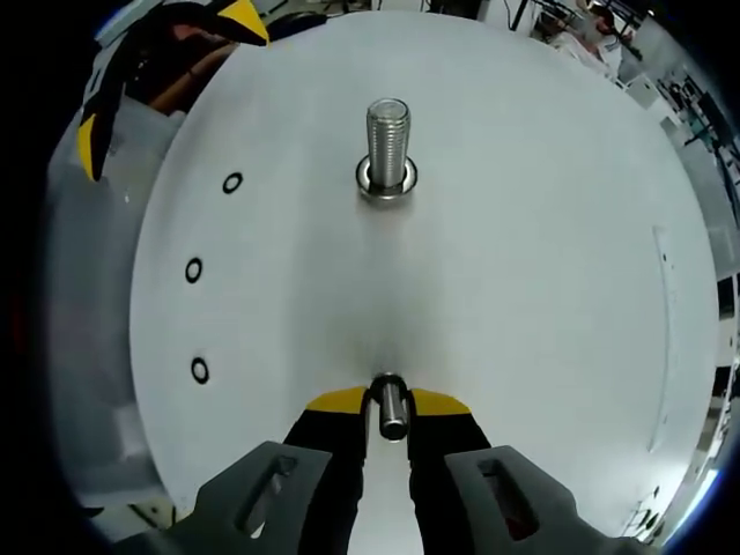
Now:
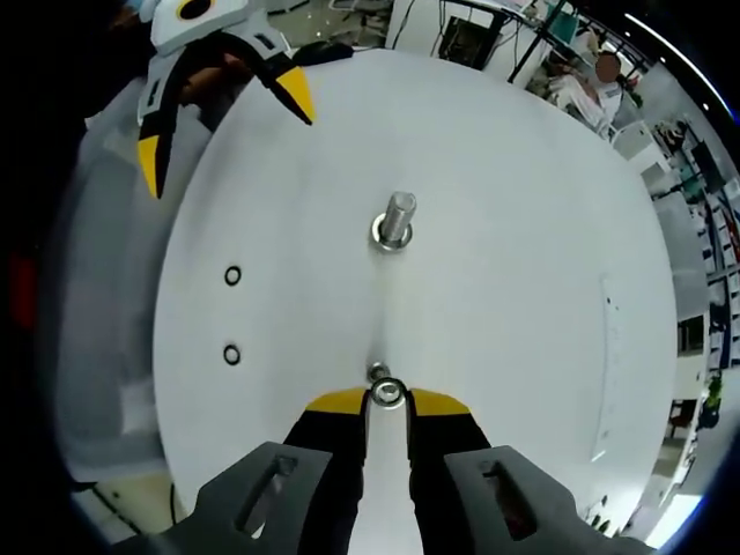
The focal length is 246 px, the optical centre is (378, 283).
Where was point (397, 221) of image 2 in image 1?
[388, 149]
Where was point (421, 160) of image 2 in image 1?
[421, 98]
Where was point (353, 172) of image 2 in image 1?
[334, 121]
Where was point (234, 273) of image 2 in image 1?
[197, 266]
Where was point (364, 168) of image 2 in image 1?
[349, 114]
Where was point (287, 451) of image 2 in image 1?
on the gripper
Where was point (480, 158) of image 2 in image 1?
[494, 94]
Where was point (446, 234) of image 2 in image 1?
[470, 177]
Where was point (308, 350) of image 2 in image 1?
[287, 360]
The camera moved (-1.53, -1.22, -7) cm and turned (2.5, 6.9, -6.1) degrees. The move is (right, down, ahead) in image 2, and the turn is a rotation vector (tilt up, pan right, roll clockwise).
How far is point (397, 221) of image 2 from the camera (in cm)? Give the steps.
In image 1: (388, 149)
Lens distortion: too large to triangulate
Estimated depth ≈ 17.2 cm
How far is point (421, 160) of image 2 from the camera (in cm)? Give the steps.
In image 1: (421, 98)
Lens distortion: too large to triangulate
Estimated depth ≈ 24.9 cm
